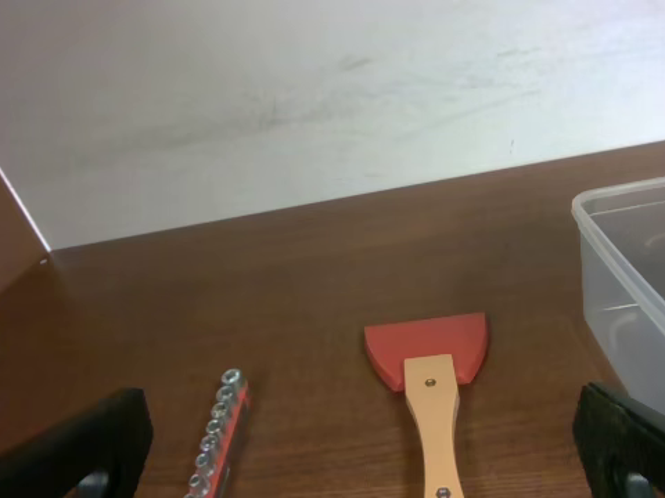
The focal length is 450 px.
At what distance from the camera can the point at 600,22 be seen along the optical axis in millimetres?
500

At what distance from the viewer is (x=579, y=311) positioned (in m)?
0.336

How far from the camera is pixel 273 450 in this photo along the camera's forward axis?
297 mm

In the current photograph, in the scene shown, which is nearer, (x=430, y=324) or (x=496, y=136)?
(x=430, y=324)

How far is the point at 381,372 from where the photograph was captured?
0.323 meters

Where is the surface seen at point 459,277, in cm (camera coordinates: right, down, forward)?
(11.9, 2.7, 41.3)

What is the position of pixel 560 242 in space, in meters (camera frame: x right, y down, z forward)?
(0.221, -0.006, 0.419)

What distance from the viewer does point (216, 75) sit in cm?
57.8

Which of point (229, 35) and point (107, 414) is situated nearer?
point (107, 414)

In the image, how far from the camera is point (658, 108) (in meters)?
0.537

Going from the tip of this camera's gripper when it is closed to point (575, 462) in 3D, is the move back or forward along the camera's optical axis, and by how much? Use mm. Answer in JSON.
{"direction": "forward", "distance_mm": 144}

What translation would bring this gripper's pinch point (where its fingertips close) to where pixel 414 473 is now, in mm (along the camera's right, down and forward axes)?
(42, 97, 162)

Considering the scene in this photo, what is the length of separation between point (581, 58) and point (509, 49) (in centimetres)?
8.9

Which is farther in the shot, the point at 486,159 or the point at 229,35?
the point at 486,159

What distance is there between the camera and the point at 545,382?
0.289m

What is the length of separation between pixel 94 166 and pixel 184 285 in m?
0.266

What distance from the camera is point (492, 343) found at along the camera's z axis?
1.084ft

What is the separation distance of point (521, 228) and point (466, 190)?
12.5 centimetres

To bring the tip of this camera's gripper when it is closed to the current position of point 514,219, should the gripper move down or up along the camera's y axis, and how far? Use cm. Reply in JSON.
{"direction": "up", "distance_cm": 6.7}

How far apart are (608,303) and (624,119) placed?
0.407 metres

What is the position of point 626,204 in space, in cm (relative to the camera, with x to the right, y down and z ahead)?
(19.1, -2.9, 27.7)

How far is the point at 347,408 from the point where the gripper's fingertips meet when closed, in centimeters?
23.1

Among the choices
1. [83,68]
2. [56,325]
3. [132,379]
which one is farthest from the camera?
[83,68]

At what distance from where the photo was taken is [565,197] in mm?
494

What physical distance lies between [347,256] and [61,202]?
46.1 cm

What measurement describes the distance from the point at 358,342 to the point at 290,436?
0.095 metres

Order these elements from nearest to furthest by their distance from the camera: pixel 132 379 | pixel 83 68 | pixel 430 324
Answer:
pixel 430 324 → pixel 132 379 → pixel 83 68
